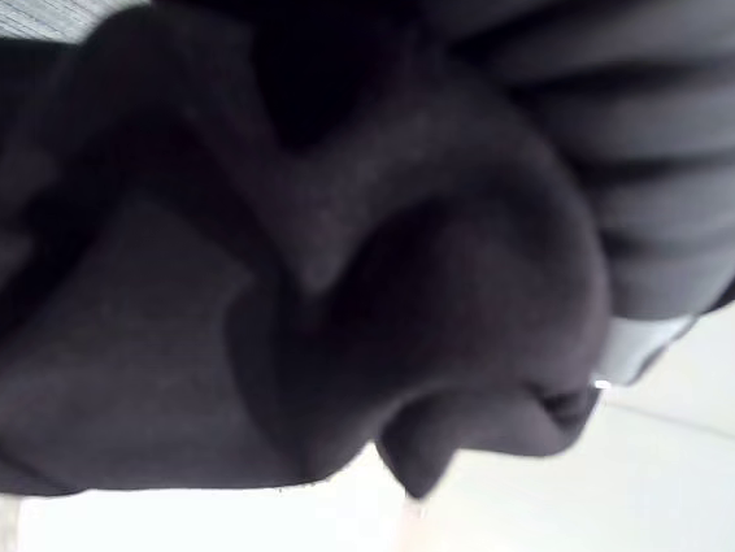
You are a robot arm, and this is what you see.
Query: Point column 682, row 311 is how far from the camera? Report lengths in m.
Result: Around 0.071 metres
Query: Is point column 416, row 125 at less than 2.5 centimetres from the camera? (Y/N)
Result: N
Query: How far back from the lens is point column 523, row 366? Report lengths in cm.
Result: Around 6.2 centimetres
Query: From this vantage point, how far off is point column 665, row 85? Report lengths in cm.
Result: Around 4.9 centimetres
